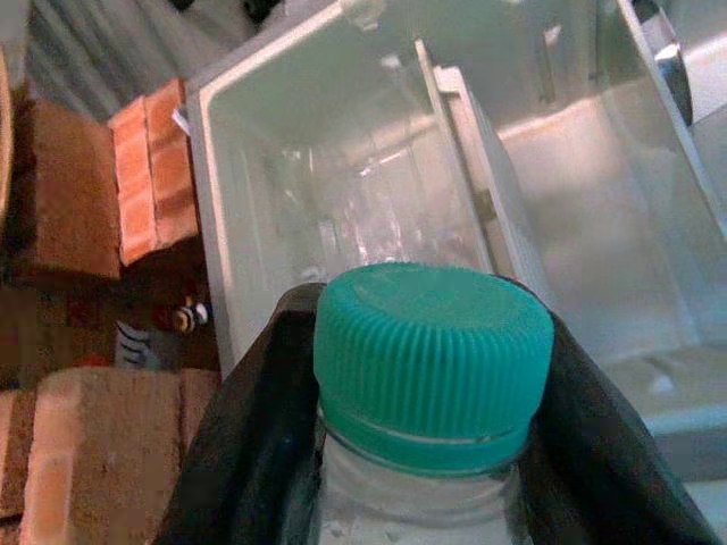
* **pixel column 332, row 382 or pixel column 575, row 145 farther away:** pixel column 575, row 145
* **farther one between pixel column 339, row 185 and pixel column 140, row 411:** pixel column 339, row 185
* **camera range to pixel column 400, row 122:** 49.1 centimeters
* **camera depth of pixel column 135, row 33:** 78.7 centimeters
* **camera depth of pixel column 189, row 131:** 50.6 centimeters
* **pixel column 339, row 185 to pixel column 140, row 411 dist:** 29.6 centimeters
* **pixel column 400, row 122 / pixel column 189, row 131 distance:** 23.3 centimeters
